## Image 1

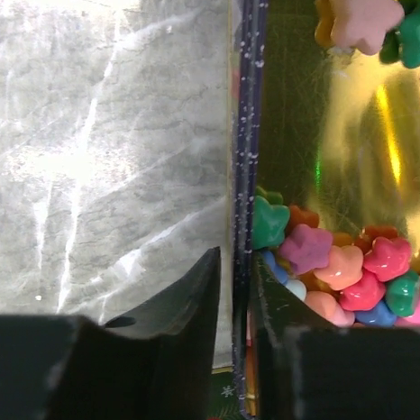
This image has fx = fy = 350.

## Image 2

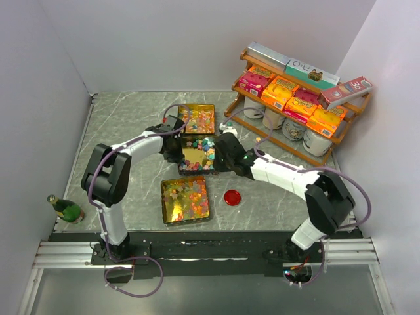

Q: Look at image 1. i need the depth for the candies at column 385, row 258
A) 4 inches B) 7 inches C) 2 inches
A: B
